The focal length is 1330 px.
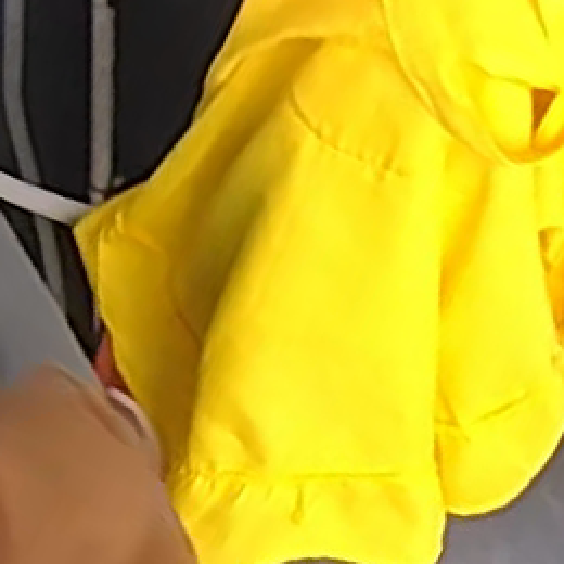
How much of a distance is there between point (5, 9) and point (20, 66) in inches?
2.55

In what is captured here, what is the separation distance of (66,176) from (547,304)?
2.460 ft

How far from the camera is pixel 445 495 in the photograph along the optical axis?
840mm

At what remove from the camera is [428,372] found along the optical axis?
0.77m

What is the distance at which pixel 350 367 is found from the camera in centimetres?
76.1

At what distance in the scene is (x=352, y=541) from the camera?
33.36 inches

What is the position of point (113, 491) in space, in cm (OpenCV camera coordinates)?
(-3.9, 4.9, 31.0)

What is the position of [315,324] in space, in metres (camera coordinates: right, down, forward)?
(0.018, 0.024, 0.745)

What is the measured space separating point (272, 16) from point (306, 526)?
1.042ft

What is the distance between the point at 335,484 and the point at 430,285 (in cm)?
15.4

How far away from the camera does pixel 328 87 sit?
674 mm

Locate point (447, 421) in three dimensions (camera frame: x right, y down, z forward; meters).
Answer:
(0.099, 0.084, 0.809)

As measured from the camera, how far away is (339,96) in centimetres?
67.2

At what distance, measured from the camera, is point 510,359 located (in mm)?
769

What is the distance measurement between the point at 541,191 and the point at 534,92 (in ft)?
0.20

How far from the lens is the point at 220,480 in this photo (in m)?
0.80

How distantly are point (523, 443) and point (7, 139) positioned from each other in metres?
0.73

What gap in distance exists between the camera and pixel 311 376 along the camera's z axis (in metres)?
0.76
